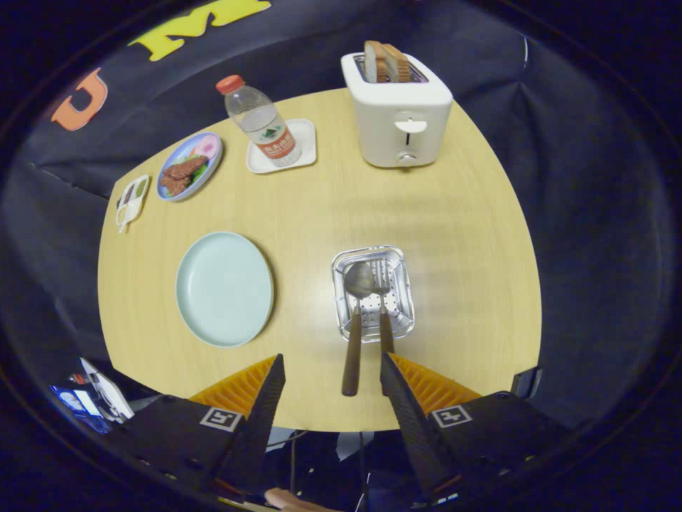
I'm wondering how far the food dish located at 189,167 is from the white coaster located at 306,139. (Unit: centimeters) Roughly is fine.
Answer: 27 cm or so.
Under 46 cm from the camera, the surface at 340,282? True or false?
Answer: true
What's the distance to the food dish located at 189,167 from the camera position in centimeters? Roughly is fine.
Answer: That's 39 cm.
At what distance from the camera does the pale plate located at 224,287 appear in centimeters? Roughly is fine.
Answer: The camera is 35 cm from the pale plate located at 224,287.
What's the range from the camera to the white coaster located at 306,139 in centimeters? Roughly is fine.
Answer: Roughly 38 cm from the viewpoint.
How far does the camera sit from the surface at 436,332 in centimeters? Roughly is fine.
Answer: Its depth is about 29 cm.
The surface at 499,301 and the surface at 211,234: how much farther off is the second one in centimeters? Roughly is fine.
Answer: My estimate is 6 cm.
